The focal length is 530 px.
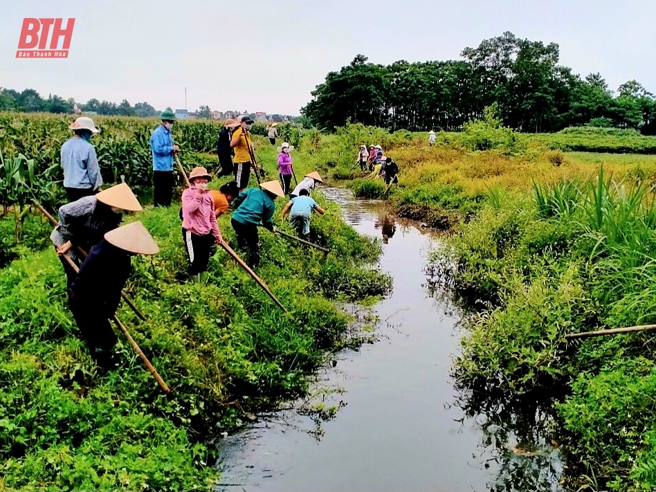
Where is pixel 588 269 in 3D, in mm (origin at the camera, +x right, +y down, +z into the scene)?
(3091, 279, 6293)

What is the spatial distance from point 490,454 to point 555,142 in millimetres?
28788

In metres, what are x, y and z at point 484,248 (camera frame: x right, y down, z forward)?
(2.57, 0.03, 8.70)

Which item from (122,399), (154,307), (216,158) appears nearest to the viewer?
(122,399)

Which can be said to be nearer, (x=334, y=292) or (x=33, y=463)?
(x=33, y=463)

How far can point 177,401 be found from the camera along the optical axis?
4.64 m

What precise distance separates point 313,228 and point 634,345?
5.77 m

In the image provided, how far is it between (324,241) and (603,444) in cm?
595

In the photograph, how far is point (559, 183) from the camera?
9.69m

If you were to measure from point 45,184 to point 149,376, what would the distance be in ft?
15.0

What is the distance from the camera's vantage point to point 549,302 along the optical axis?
5719mm

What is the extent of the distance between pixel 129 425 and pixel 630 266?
17.6 feet

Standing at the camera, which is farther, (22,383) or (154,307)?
(154,307)

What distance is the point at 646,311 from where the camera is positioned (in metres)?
5.13

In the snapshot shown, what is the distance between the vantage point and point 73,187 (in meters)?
6.50

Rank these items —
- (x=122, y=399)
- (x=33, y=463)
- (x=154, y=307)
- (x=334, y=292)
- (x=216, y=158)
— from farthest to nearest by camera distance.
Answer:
(x=216, y=158) > (x=334, y=292) > (x=154, y=307) > (x=122, y=399) > (x=33, y=463)

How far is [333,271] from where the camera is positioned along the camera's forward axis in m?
8.55

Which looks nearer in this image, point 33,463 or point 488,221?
point 33,463

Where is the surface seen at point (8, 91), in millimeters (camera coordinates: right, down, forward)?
(-22408, -10830, 37219)

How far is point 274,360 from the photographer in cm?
587

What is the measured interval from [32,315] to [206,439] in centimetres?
194

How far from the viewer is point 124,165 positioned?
1066 cm

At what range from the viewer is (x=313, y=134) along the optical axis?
3994 cm
